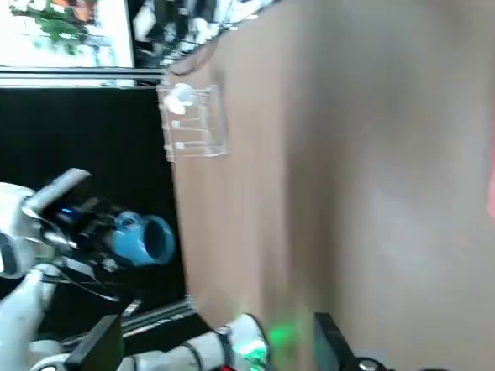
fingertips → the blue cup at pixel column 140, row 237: 33.0 cm
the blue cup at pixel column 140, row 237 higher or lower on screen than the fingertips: higher
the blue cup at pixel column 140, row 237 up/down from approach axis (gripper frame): down 2.9 cm
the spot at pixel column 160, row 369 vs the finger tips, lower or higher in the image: lower
